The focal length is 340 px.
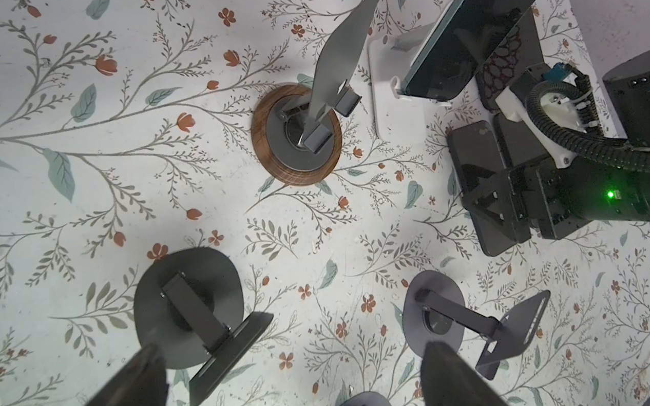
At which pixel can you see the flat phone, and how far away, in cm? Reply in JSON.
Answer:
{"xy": [469, 159], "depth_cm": 42.8}

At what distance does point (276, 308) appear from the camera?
30.8 centimetres

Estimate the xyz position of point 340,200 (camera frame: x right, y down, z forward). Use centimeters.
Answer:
(1.3, -0.4, 34.8)

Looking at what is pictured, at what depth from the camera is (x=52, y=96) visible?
24.1 centimetres

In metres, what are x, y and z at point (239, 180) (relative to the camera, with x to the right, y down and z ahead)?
(-0.078, -0.019, 0.302)

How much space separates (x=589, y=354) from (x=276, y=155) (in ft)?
1.578

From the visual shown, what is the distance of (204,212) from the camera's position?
286 millimetres

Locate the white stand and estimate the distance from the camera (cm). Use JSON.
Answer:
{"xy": [384, 84], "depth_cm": 37.5}

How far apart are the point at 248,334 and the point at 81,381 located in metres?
0.129

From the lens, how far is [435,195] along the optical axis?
1.332 ft

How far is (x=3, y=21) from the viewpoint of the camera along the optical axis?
23.0 centimetres

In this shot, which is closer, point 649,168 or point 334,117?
point 649,168

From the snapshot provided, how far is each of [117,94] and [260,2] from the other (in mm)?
162

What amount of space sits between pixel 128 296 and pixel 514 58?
0.539 m

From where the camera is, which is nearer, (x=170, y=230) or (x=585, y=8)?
(x=170, y=230)

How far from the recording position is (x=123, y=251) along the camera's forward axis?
0.843 ft

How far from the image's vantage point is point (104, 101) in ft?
0.844

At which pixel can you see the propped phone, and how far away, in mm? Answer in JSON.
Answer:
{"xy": [485, 15], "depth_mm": 286}

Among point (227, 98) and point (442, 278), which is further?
point (442, 278)

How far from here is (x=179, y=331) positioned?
10.52 inches
